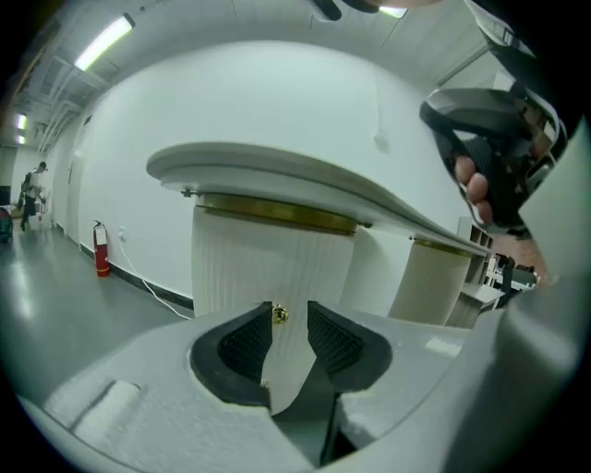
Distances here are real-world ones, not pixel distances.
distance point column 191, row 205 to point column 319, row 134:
82 centimeters.
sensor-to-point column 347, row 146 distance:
68 centimeters.
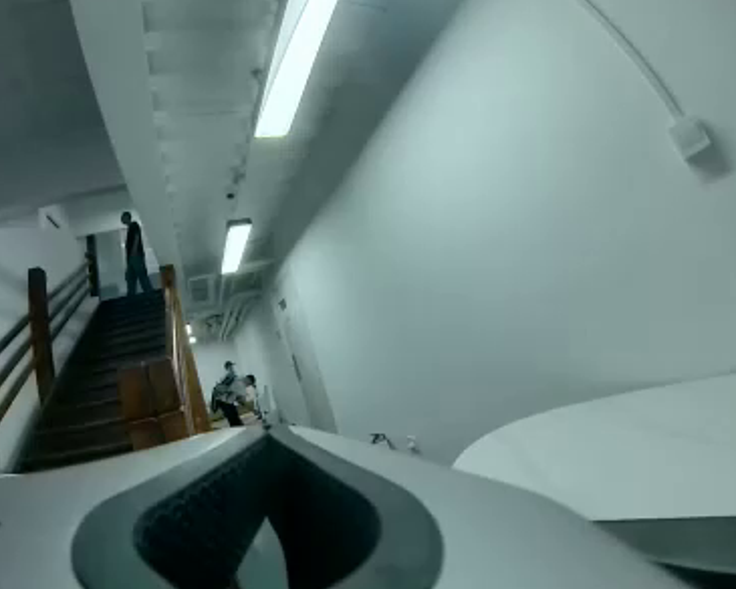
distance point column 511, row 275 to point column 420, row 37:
105 centimeters.
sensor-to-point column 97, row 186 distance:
385 centimeters.
